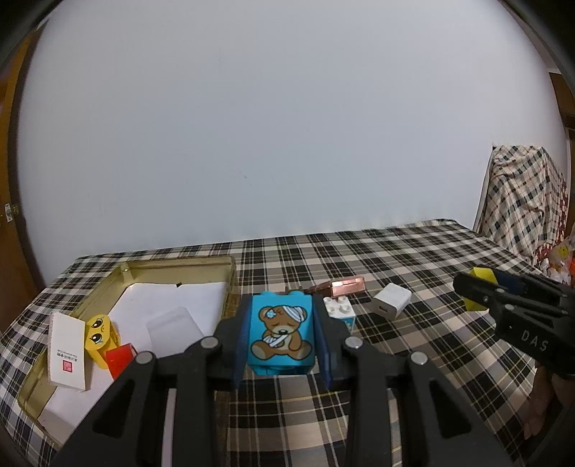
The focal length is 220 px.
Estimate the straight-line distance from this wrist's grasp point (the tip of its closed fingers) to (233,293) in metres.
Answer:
0.120

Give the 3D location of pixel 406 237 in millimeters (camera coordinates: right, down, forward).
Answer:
(287, -19, 443)

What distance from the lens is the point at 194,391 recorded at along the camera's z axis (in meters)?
0.051

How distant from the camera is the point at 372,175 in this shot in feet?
1.497

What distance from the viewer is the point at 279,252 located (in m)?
0.411

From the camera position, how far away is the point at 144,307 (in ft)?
0.814

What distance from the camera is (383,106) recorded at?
0.391 metres

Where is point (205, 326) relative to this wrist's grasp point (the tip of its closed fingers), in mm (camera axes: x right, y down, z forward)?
(-85, 55, 94)

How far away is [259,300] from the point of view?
10.9cm

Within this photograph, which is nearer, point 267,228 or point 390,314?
point 390,314

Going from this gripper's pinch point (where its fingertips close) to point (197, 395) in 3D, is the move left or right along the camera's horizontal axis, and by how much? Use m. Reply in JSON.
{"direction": "left", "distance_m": 0.024}

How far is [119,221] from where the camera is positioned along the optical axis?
1.365 feet

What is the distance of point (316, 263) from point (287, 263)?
0.049 m

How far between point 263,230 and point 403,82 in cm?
51.1

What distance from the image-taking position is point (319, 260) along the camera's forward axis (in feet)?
1.223

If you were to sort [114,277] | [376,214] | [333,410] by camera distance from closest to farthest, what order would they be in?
[333,410] → [114,277] → [376,214]

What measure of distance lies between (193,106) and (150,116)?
100 mm

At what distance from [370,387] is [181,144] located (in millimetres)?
470

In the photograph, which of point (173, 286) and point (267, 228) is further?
point (267, 228)

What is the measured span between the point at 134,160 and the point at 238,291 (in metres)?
0.372

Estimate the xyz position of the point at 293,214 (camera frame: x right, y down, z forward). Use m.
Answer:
(0.026, -0.066, 0.469)

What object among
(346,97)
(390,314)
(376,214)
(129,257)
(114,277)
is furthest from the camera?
(376,214)

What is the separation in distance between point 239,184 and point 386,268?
32.0 centimetres

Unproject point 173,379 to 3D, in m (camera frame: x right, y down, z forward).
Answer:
(-0.040, 0.049, 0.062)

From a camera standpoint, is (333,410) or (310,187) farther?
(310,187)

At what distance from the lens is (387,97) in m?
0.381

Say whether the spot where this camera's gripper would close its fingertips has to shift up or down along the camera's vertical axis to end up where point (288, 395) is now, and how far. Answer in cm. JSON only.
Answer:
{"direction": "down", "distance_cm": 8.8}
